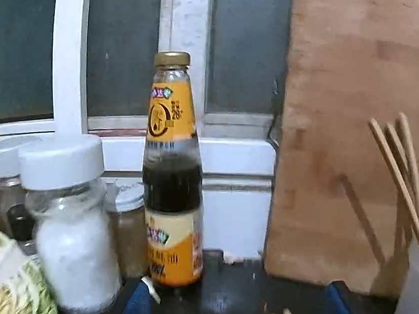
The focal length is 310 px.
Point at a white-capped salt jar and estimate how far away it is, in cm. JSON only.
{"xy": [72, 229], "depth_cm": 23.2}
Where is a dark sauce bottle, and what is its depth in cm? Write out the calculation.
Position in the image: (172, 179)
Opposite edges: (142, 170), (202, 169)
Span in the image = √((202 - 142)² + (170 - 169)²) = 60 px
Real span ≈ 5.6 cm
Distance from the camera = focal length · real span / span in the image = 310 · 5.6 / 60 = 28.9 cm
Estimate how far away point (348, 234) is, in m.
0.321
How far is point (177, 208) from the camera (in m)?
0.284
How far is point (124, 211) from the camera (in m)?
0.300
